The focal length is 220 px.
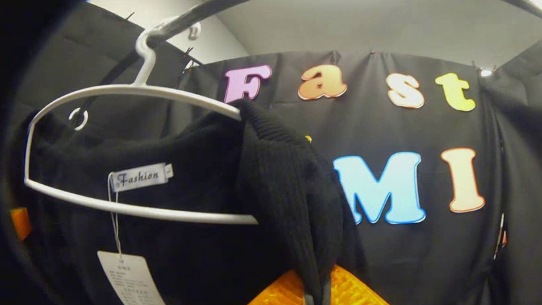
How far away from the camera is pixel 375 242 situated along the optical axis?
0.61 metres

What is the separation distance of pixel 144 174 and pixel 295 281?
0.13 metres

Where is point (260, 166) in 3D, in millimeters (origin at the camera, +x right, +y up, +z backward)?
(-6, -9, -119)

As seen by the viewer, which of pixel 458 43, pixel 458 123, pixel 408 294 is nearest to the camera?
pixel 408 294

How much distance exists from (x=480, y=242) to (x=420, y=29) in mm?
2571

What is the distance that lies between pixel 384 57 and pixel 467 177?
881 mm

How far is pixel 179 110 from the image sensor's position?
103.4 centimetres

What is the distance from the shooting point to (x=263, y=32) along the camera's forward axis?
2332 millimetres

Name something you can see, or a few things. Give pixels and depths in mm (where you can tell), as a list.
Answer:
- garment (191,247)
- paper swing tag (136,289)
- neck label (140,177): 137 mm
- hanger (113,91)

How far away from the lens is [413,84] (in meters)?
0.84

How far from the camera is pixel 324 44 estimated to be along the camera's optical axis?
2.42m

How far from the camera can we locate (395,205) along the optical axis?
64.4 centimetres

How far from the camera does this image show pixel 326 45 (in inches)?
94.98

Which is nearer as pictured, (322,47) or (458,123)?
(458,123)

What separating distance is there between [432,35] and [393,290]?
2.89 meters

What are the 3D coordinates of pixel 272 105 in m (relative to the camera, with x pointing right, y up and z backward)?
(0.001, 0.259, -1.022)

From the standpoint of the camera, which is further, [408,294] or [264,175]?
[408,294]

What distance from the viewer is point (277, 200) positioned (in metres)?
0.11
